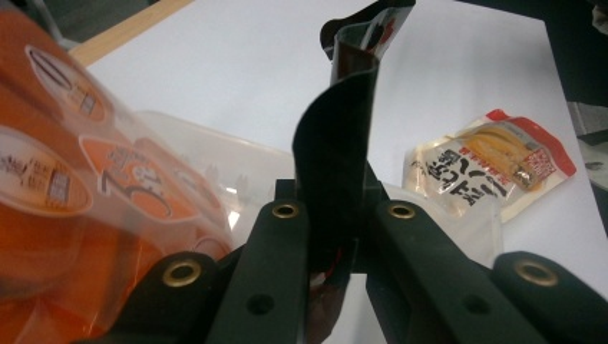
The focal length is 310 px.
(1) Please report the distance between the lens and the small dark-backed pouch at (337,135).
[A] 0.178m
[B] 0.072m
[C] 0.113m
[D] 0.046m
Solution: B
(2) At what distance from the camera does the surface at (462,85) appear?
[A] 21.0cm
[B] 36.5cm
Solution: B
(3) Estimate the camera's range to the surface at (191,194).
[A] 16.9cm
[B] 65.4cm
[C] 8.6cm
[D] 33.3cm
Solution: A
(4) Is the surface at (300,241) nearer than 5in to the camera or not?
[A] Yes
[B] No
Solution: A
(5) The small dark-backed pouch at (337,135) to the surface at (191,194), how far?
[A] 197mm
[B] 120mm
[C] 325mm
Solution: B
